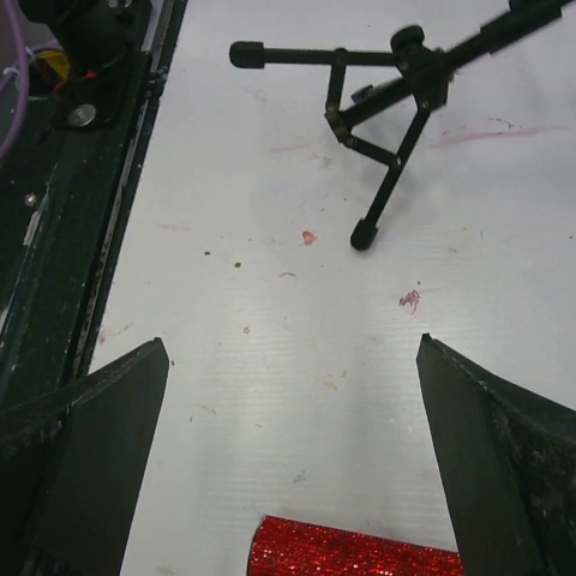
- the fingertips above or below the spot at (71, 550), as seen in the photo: above
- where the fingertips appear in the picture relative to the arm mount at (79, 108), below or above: below
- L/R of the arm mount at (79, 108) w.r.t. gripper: left
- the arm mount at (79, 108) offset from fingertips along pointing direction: 36.3 cm
